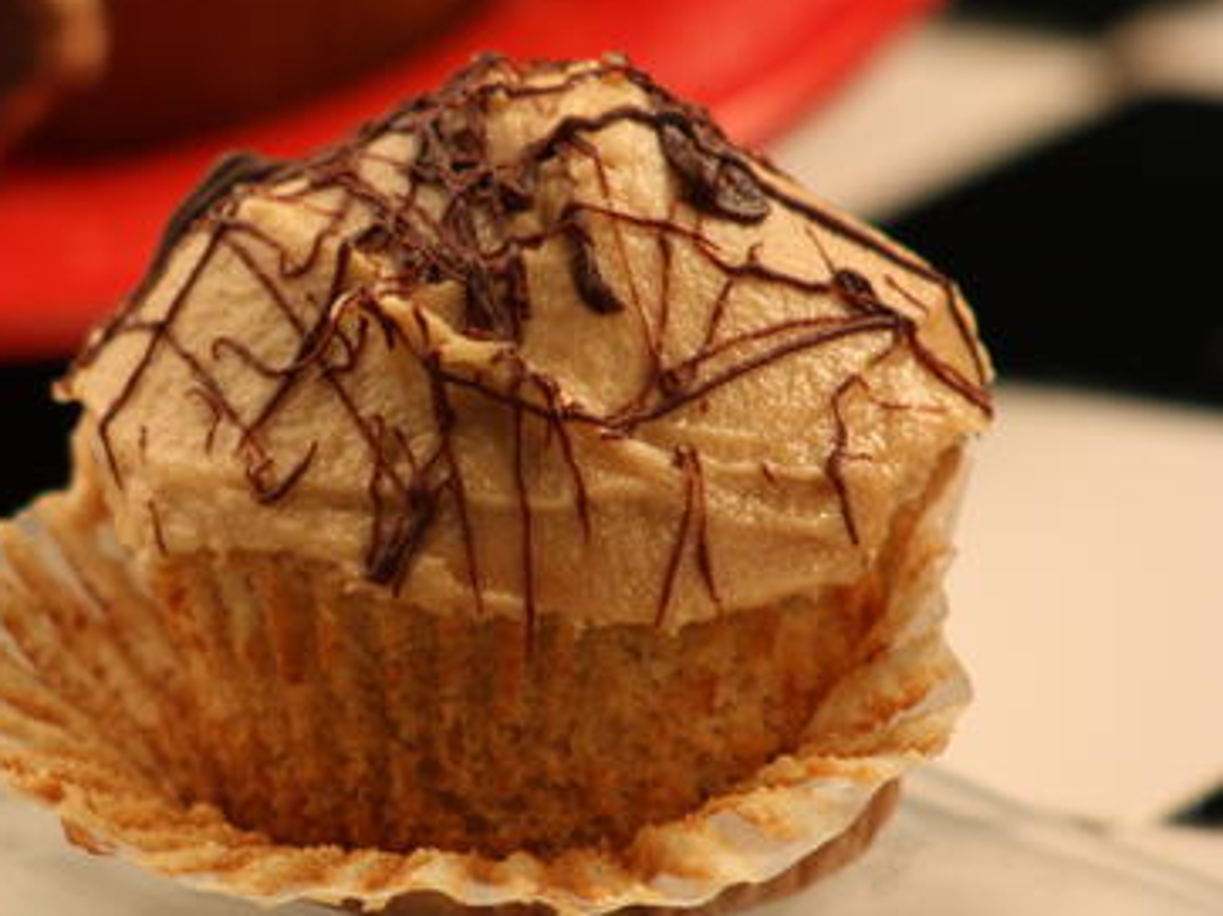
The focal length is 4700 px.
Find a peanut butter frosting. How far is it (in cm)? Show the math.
Pixel: (528, 363)
Endpoints: (82, 356), (988, 370)
Span in the image = √((988 − 82)² + (370 − 356)²) = 906 px
Physical span ≈ 6.5 cm
Distance from the camera = focal length × physical span / span in the image = 4700 × 6.5 / 906 = 33.7 cm
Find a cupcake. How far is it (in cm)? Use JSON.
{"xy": [484, 525], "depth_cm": 32.9}
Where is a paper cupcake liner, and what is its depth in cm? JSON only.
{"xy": [140, 697], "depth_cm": 36.0}
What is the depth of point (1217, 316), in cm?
47.0
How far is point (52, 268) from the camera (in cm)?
45.0
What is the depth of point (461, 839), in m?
0.345
